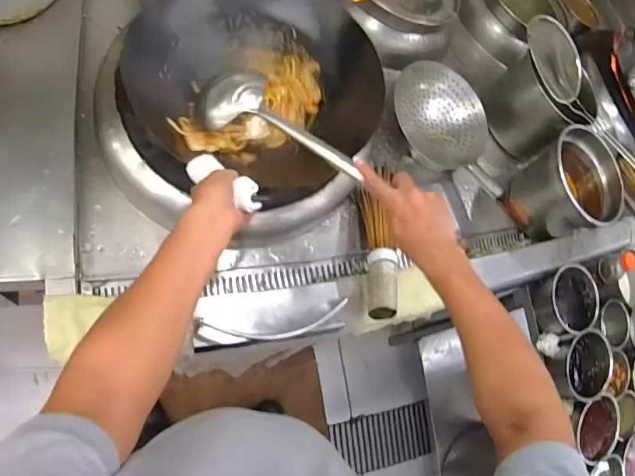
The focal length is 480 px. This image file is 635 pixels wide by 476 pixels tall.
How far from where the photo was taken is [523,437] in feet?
1.383

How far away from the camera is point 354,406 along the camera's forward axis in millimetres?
1649

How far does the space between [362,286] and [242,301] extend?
8.47 inches

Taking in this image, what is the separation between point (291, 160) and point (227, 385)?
37.78 inches

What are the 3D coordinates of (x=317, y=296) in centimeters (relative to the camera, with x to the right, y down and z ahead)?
(0.1, 10.1, 82.1)

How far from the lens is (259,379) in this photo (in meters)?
1.540

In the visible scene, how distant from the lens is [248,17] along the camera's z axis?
2.823ft

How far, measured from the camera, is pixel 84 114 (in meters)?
0.830

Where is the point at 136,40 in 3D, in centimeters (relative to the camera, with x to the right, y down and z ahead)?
(-28.1, -31.2, 66.9)

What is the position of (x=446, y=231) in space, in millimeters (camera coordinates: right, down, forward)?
(163, -5, 587)

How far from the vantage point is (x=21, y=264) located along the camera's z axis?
2.214 ft

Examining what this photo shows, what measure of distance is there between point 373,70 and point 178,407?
1.175m

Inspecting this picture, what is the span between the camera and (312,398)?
1.562m

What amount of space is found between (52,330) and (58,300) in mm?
50

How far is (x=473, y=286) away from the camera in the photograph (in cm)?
52.9

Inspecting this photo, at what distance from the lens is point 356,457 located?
1670 millimetres

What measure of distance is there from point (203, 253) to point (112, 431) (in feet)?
0.723

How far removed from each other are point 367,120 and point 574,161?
598 millimetres
